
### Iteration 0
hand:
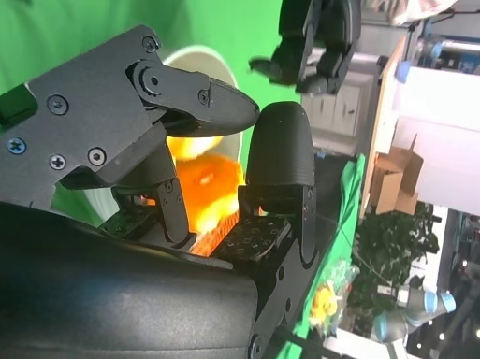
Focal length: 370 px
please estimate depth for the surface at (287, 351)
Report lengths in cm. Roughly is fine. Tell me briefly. Somewhere near 98 cm.

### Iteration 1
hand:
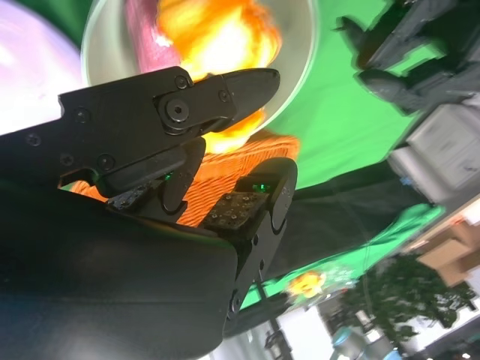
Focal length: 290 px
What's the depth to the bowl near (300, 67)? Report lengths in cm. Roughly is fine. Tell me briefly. 29 cm, roughly.
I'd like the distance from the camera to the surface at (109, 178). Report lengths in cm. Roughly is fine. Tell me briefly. Maybe 7 cm.
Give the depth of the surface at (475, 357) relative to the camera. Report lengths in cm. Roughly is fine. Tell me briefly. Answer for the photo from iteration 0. 466 cm, roughly.

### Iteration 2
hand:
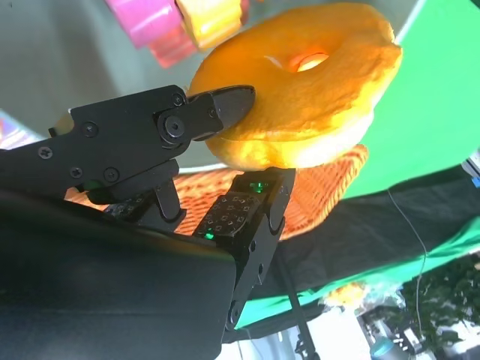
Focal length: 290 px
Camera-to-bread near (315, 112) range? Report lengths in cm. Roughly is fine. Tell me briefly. Its depth is about 13 cm.

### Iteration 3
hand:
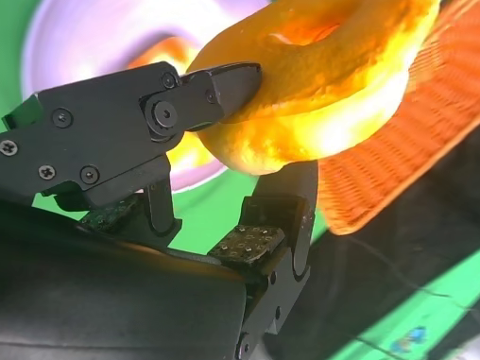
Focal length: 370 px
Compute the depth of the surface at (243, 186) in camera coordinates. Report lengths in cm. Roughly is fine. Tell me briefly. Estimated at 40 cm.
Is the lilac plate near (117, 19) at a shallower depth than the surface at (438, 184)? Yes.
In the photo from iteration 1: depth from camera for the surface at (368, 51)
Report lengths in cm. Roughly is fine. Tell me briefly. 23 cm or so.
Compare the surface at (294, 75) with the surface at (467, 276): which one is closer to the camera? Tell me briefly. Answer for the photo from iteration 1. The surface at (294, 75) is the nearer one.
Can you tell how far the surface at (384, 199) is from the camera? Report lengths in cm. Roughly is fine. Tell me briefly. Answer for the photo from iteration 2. Approximately 99 cm.
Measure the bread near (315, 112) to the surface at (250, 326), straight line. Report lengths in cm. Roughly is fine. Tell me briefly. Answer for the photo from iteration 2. Close to 107 cm.
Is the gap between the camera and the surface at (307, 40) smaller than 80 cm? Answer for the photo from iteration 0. Yes.
